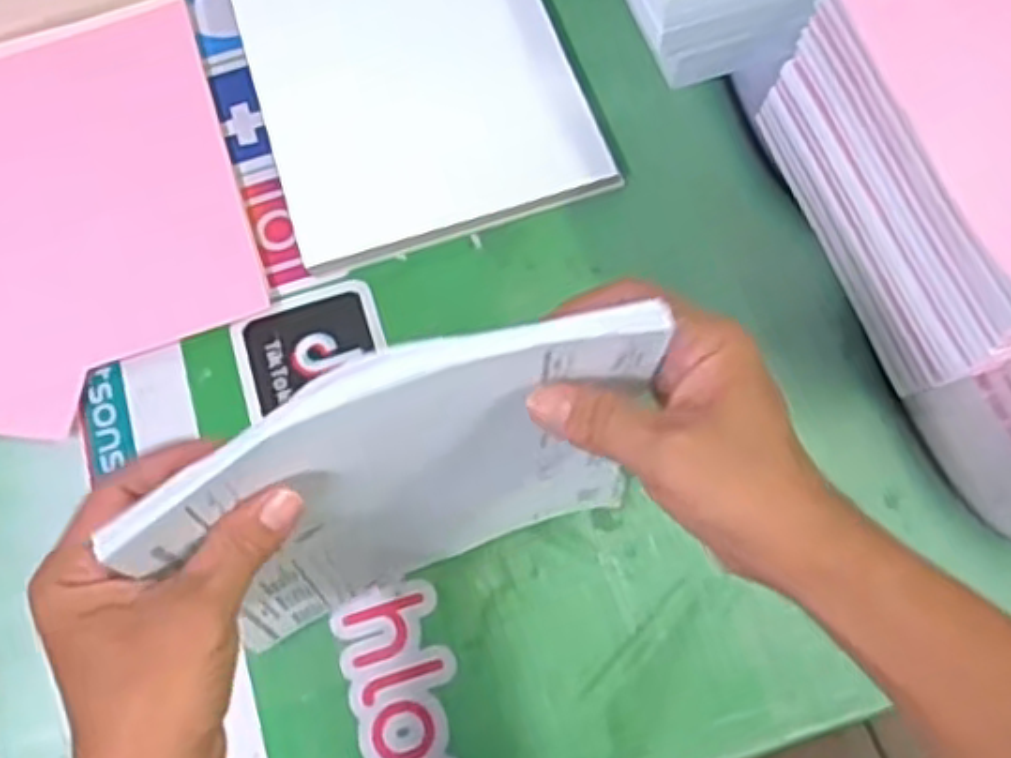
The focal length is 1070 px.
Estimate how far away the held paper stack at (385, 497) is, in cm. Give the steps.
Endpoints: (97, 560), (674, 323)
Actual size ~ 28.9 cm
Size in pixels = sqrt((674 - 97)**2 + (560 - 323)**2) = 624 px
Distance = focal length * actual size / size in pixels = 1070 * 28.9 / 624 = 49.6 cm
